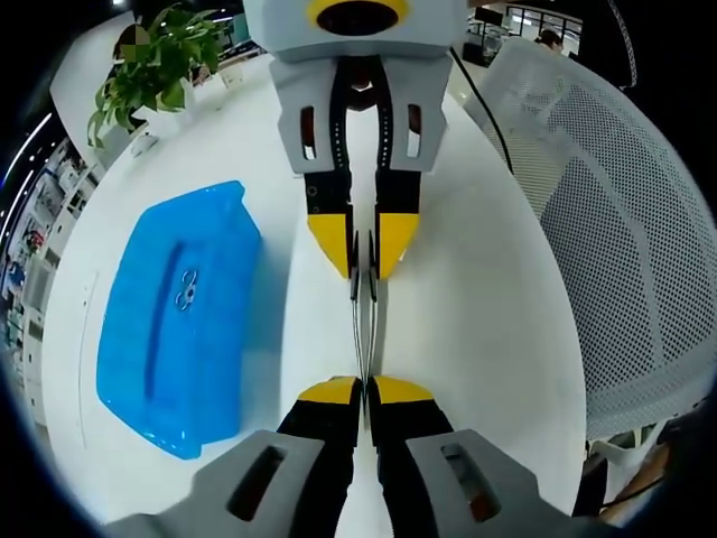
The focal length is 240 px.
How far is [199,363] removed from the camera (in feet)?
0.29

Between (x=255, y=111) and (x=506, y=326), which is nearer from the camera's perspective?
(x=506, y=326)

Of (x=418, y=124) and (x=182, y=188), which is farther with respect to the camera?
(x=182, y=188)

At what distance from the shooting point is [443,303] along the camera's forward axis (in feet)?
0.47

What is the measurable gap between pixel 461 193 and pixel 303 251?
5.49 inches

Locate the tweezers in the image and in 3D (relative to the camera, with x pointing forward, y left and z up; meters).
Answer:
(363,318), at (0.141, 0.000, -0.029)

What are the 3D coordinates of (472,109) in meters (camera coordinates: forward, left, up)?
(0.270, -0.164, 0.243)

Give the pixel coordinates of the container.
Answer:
(145,337)

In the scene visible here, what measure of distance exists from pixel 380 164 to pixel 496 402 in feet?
0.49

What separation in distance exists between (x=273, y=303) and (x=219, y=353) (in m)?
0.05

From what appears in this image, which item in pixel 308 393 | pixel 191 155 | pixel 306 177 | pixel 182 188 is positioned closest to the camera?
pixel 308 393

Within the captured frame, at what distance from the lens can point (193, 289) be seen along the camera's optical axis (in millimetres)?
153

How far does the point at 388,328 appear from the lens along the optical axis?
13.7 centimetres

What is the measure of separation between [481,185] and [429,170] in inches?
4.52

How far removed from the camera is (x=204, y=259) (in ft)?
0.55

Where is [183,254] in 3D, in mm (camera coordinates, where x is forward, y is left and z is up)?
(174, 168, 14)

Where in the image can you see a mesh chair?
(583, 225)

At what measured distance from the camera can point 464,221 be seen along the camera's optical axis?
0.17 m

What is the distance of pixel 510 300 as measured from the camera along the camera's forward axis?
138mm

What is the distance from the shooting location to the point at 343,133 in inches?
4.19
